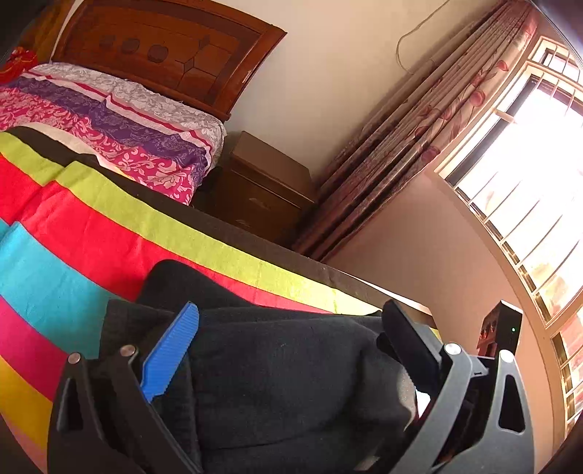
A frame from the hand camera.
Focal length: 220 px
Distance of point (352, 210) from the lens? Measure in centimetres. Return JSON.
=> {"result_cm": 111.9}
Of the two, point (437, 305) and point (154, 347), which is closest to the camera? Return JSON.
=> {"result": "point (154, 347)"}
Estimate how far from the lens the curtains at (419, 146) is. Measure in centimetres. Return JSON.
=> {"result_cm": 82.8}
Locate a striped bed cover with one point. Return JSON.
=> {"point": [109, 226]}
